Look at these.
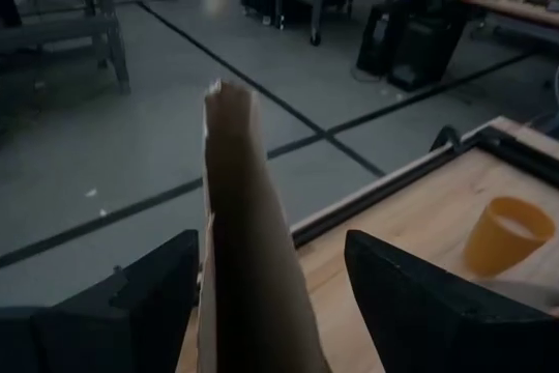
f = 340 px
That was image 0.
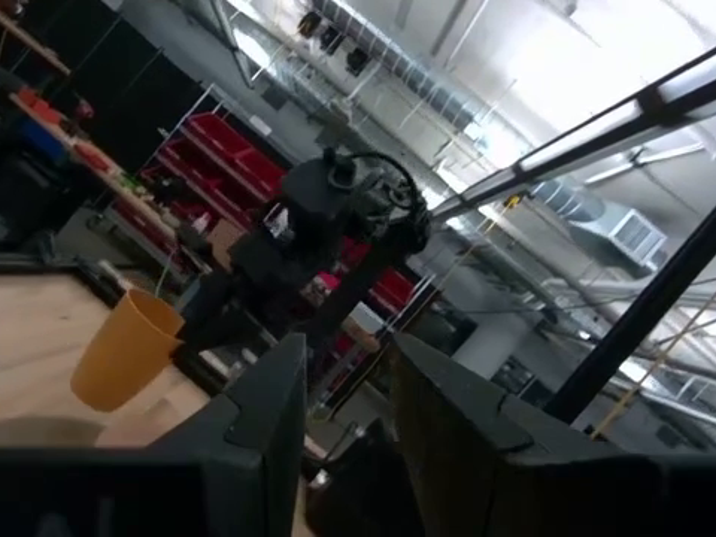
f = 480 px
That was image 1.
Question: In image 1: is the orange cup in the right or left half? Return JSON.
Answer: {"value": "left"}

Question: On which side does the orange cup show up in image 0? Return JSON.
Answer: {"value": "right"}

